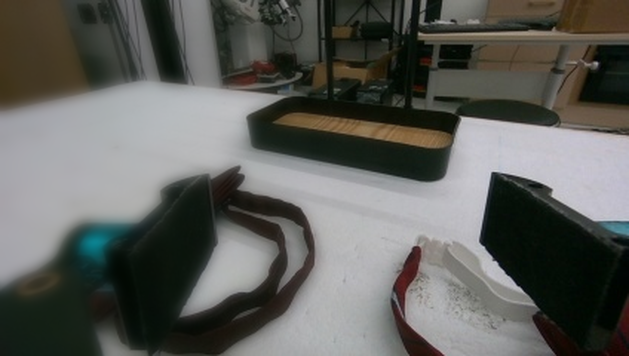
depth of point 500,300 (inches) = 5.8
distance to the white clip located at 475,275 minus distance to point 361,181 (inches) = -4.2
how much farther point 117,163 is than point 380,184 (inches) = 1.9
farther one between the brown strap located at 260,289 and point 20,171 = point 20,171
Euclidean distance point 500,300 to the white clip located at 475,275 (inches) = 0.6
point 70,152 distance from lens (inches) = 13.3
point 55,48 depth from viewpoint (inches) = 61.8
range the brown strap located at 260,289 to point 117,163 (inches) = 9.3
